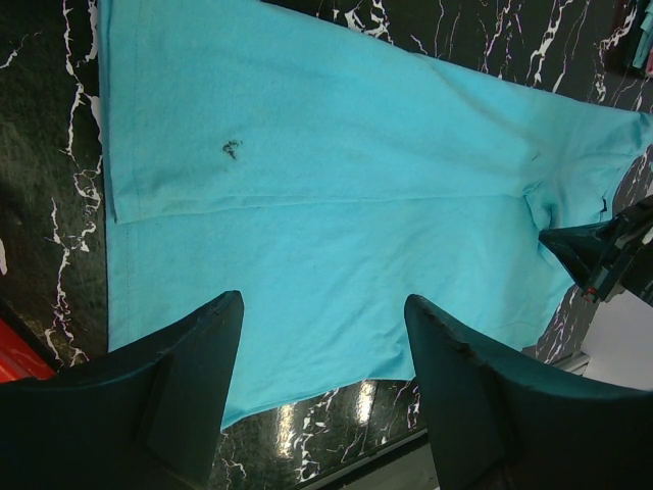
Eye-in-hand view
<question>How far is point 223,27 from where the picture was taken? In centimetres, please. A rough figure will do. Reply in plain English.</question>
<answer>From where the picture was taken, point 223,27 is about 21 centimetres away.</answer>
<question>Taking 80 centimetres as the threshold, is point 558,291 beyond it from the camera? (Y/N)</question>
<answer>N</answer>
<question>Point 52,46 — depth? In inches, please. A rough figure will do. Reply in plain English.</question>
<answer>The distance from the camera to point 52,46 is 7 inches.</answer>
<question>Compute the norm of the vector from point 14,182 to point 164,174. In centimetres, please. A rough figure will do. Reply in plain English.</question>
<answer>A straight line from point 14,182 to point 164,174 would be 7 centimetres long.</answer>
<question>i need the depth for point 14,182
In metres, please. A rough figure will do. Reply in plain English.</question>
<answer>From the viewpoint of this photo, point 14,182 is 0.19 metres away.</answer>
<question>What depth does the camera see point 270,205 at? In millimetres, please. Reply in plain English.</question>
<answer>The distance between the lens and point 270,205 is 272 millimetres.</answer>
